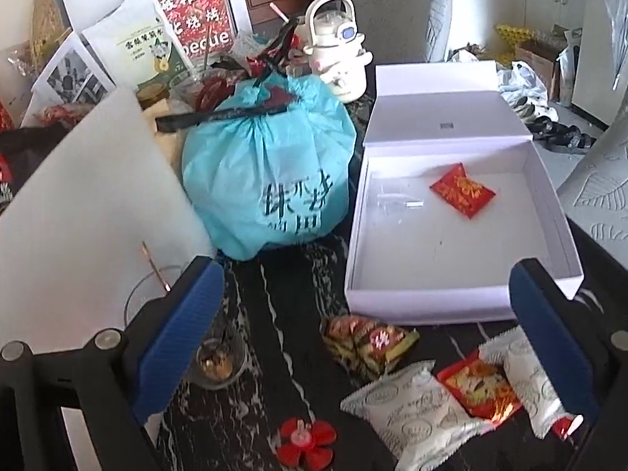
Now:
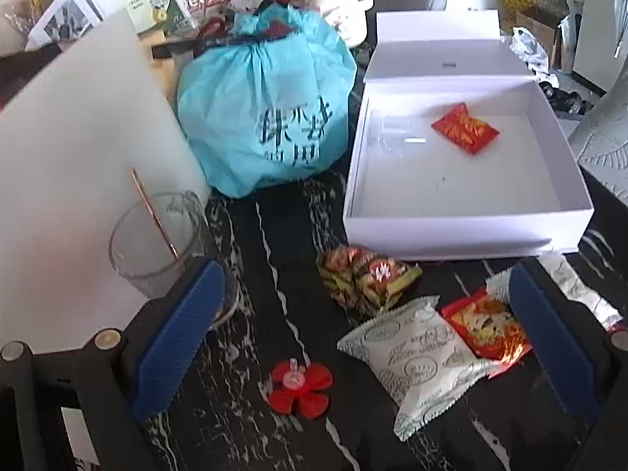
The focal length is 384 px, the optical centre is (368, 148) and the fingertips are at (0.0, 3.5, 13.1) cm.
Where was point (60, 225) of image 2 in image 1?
[78, 300]
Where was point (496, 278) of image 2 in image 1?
[489, 344]
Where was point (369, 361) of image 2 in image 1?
[370, 421]
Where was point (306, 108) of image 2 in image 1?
[308, 182]
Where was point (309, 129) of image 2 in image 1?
[311, 201]
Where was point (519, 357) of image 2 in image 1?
[509, 415]
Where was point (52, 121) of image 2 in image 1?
[65, 202]
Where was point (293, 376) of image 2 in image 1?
[300, 434]
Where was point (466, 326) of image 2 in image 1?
[460, 389]
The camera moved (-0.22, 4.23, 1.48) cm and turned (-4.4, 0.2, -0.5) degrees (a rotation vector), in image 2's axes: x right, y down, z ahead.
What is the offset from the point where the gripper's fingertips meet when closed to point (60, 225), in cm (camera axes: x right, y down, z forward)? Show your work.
Same point in image 1: (78, 300)
Lens distortion: too large to triangulate
Depth by eye: about 20.4 cm
Right of the camera: about -21.9 cm
Down from the camera: about 5.5 cm
From the fingertips = (right, down, depth) - fingertips = (-21.9, 5.5, 20.4) - (0.0, 3.5, 13.1) = (-21.9, 2.0, 7.3) cm
Between the fingers? no
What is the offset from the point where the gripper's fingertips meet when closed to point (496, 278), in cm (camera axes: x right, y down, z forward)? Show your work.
Same point in image 1: (489, 344)
Lens distortion: too large to triangulate
Depth by eye: about 28.5 cm
Right of the camera: about 10.4 cm
Down from the camera: about 10.6 cm
From the fingertips = (right, down, depth) - fingertips = (10.4, 10.6, 28.5) - (0.0, 3.5, 13.1) = (10.4, 7.1, 15.4) cm
Between the fingers? no
